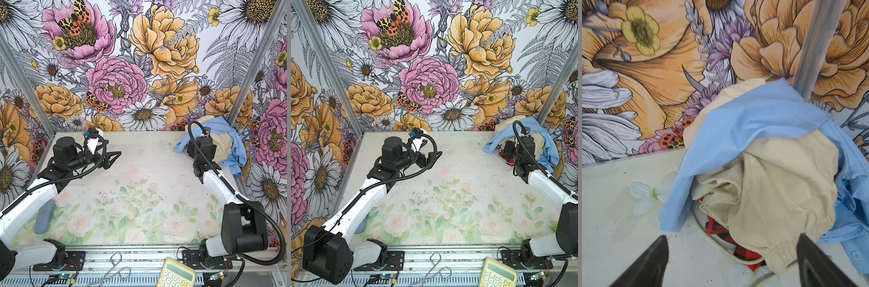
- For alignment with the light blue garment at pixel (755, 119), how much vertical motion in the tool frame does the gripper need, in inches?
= 1.1 up
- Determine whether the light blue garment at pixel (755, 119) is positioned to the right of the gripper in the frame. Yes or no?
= Yes.
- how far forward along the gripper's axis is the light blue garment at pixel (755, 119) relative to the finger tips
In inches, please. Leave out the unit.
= 5.4
